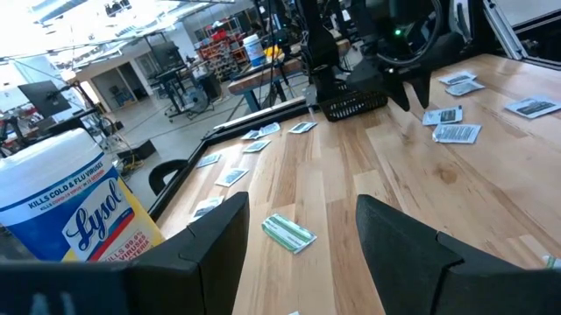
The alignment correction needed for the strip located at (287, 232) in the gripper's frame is 0.4 centimetres left and 15.8 centimetres down.
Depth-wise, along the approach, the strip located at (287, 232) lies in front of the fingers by 21.7 centimetres.
